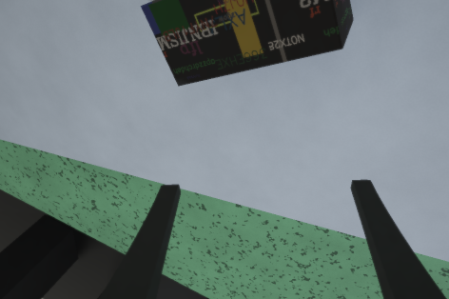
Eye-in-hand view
how much left or right till im lined up with the box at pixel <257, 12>
Answer in cm.
left: 0.3

how much left or right till im lined up with the spot at pixel <19, 104>
Answer in cm.
left: 22.9

how much left or right till im lined up with the spot at pixel <104, 215>
Answer in cm.
left: 17.9

How far back from the lens is the box (cm)? Digits only.
12.5

The spot at pixel <104, 215> — how far ahead of the fingertips along the approach axis (cm)? Digits only.
14.6

camera to the spot at pixel <19, 104> distance pls
Answer in cm. Digits only.
29.7

